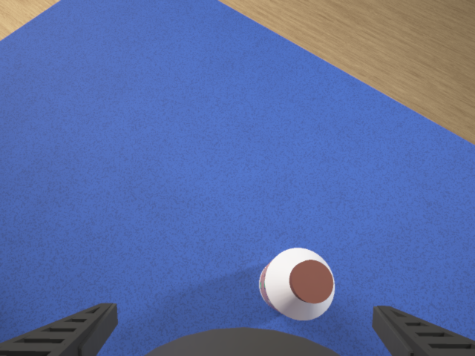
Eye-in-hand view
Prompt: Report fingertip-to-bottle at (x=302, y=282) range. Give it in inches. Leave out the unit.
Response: 3.8

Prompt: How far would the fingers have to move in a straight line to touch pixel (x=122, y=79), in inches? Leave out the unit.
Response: 17.7

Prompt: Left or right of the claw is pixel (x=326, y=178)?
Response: right

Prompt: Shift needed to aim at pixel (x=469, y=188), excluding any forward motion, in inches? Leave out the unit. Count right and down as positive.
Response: 12.2, -0.4

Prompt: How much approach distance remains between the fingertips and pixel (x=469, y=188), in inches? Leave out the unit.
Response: 10.9

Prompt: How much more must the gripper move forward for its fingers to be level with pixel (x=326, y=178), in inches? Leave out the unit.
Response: 11.1

